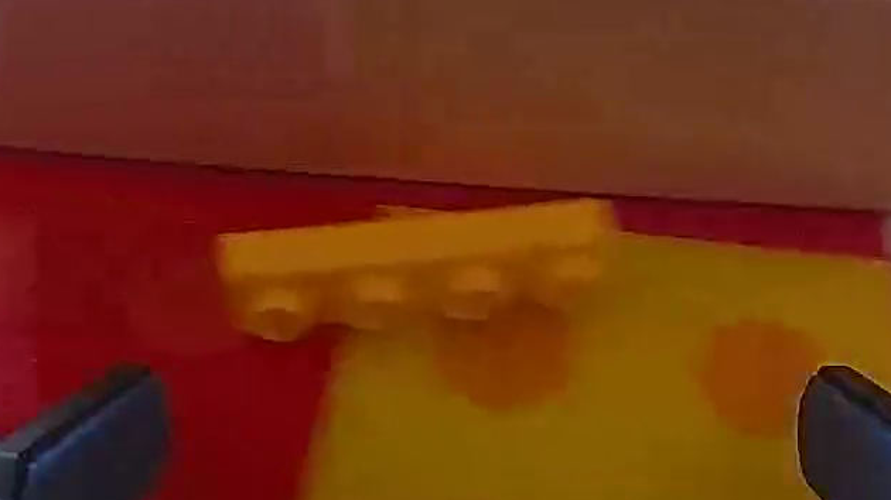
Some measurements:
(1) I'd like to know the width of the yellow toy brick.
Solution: 0.019 meters.
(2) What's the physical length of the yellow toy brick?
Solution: 0.063 meters.
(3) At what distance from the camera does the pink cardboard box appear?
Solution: 0.167 meters.
